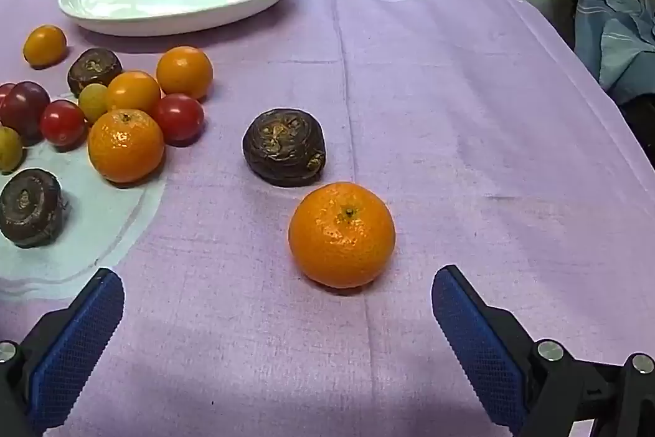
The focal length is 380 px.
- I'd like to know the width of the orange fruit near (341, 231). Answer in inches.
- 1.7in
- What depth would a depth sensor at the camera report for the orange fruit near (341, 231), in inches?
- 5.8in
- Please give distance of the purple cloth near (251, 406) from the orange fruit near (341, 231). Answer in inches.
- 3.1in
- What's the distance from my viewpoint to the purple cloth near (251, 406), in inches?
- 5.0in
